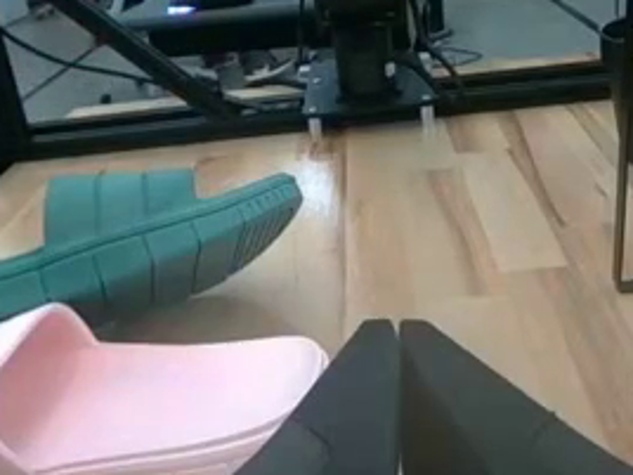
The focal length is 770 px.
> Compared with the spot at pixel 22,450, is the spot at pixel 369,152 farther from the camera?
yep
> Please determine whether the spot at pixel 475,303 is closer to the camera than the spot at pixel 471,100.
yep
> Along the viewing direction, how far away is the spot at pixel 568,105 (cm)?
Measured from the camera, the spot at pixel 568,105 is 71.9 cm away.
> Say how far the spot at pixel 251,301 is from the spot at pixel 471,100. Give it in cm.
The 3D distance between the spot at pixel 251,301 and the spot at pixel 471,100 comes to 37.1 cm.
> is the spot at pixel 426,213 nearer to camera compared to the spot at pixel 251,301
nope
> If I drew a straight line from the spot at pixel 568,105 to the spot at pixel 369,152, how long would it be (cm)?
The Euclidean distance from the spot at pixel 568,105 to the spot at pixel 369,152 measures 20.4 cm.
